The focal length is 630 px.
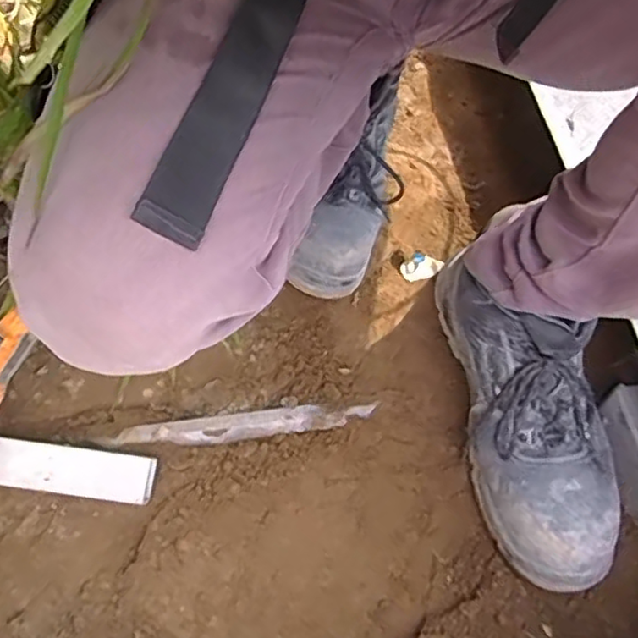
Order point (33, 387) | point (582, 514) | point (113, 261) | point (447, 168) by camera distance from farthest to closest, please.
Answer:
point (447, 168)
point (33, 387)
point (582, 514)
point (113, 261)

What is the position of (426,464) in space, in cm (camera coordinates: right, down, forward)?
(9.6, 13.0, 57.8)

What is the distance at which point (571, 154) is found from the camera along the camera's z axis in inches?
24.12

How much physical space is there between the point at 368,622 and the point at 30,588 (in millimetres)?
271

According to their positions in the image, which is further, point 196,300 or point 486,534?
point 486,534

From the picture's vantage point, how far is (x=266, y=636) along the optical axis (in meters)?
0.51

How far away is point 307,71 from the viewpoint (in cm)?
35.0

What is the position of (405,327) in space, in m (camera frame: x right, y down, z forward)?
(0.086, 0.007, 0.630)

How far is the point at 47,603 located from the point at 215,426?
0.19 meters

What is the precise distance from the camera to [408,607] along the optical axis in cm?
52.0

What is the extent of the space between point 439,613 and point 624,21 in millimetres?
429

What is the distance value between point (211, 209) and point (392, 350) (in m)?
0.36

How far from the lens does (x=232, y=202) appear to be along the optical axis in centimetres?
29.6

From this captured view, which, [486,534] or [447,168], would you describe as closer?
[486,534]

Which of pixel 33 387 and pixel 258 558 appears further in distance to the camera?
pixel 33 387

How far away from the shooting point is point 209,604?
516 mm

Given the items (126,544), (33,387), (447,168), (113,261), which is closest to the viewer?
(113,261)

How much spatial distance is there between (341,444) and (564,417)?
19.1cm

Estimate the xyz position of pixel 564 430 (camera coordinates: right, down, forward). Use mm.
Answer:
(195, 87, 510)

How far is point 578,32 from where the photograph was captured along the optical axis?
338mm

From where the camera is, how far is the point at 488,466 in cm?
51.7

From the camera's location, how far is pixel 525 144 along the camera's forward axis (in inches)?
28.74

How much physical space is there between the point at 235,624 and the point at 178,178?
381mm
